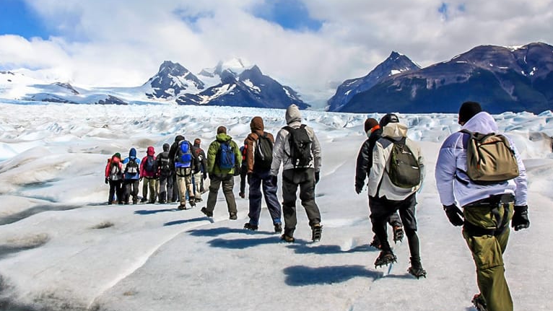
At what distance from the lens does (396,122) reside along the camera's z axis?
19.3 feet

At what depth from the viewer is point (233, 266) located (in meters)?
6.36

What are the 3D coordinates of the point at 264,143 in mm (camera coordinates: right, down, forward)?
(-231, -211, 7818)

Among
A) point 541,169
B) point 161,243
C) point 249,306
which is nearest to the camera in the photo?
point 249,306

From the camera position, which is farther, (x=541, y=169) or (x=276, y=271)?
(x=541, y=169)

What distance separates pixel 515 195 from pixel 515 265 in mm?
2222

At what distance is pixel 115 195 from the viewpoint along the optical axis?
17.2 m

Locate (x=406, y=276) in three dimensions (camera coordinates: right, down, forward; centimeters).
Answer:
(167, 156, 568)

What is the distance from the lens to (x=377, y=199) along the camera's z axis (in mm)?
5725

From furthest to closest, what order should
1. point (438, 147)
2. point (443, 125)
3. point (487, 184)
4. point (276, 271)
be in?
point (443, 125) > point (438, 147) > point (276, 271) > point (487, 184)

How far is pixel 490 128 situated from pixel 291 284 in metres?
3.08

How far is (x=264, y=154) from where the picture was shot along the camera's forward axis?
306 inches

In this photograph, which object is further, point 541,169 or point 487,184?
point 541,169

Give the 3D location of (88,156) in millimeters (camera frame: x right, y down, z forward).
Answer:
(-11205, 48, 24532)

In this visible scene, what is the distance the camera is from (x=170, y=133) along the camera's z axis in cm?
4474

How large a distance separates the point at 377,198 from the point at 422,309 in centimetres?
148

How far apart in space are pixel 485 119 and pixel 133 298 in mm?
4663

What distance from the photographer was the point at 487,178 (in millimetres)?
3839

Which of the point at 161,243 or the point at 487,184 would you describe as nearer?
the point at 487,184

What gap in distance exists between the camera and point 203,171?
480 inches

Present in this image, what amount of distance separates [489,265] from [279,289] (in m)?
2.57

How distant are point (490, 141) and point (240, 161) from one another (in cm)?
594

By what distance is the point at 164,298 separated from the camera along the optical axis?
18.0 ft
